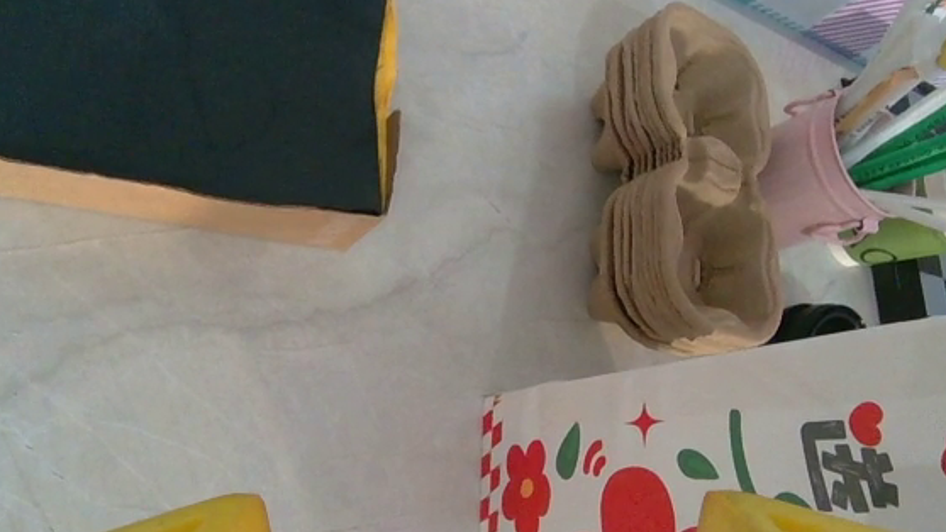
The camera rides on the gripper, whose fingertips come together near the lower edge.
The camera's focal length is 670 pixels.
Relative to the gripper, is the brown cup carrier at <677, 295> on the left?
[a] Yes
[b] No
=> [b] No
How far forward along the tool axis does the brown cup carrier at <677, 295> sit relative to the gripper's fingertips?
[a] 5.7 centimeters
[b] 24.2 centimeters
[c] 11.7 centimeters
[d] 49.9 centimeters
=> [b] 24.2 centimeters
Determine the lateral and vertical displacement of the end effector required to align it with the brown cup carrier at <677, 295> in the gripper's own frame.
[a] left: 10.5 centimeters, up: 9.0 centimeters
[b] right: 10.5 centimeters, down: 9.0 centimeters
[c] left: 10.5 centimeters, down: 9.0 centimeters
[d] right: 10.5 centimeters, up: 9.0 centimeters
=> [b] right: 10.5 centimeters, down: 9.0 centimeters
